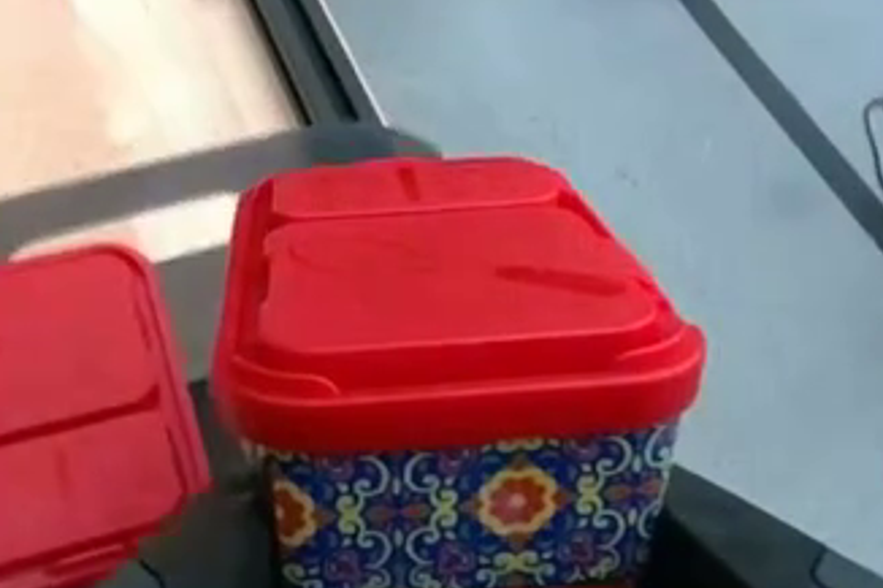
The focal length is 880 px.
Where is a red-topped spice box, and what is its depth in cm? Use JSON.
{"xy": [456, 453], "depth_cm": 7.9}
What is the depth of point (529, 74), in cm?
156.2
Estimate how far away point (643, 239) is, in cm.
138.5
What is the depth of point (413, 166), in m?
0.117
